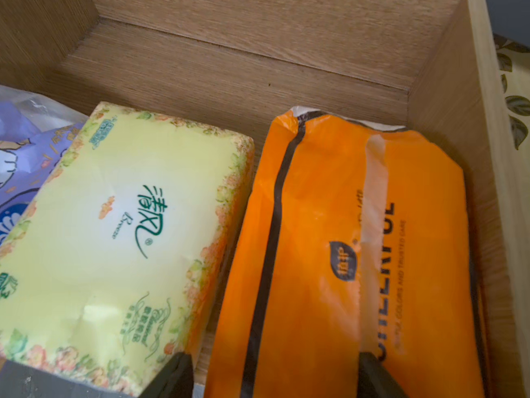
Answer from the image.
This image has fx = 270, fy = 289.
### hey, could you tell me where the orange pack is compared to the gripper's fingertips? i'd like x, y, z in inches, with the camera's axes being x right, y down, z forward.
(1.3, -1.6, 0.4)

